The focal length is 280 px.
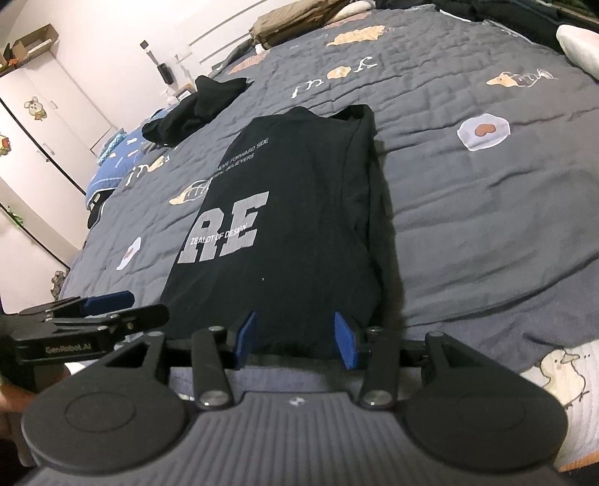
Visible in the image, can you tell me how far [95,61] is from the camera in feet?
4.79

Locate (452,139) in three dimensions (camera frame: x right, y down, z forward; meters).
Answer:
(0.167, -0.120, 0.251)

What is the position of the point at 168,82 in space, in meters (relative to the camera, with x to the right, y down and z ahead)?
(-0.998, -1.301, 1.704)

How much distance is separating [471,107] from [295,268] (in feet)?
0.97

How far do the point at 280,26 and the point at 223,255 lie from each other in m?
1.43

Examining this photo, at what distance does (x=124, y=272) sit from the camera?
1.318ft

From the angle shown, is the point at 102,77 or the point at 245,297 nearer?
the point at 245,297

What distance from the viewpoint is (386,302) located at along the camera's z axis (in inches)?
7.73

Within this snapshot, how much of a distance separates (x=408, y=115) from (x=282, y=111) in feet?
0.89

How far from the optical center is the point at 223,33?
1376 millimetres

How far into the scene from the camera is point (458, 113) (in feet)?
0.89

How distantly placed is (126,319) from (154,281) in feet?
0.66

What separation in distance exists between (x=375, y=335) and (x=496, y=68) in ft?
1.57

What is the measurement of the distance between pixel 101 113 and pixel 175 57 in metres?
0.96

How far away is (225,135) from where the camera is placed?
541 mm

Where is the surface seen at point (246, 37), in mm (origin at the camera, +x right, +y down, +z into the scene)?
(-326, -1376, 1392)

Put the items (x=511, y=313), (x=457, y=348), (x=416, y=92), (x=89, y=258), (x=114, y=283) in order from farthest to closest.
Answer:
(x=89, y=258) > (x=114, y=283) > (x=416, y=92) > (x=511, y=313) > (x=457, y=348)

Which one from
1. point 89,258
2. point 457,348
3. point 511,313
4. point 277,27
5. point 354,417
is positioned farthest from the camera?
point 277,27

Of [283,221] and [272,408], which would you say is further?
[283,221]

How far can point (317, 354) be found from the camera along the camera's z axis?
0.580 feet

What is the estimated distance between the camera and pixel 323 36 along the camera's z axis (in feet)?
2.88

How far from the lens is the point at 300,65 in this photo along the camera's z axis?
2.288 ft

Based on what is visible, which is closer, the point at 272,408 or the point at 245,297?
the point at 272,408
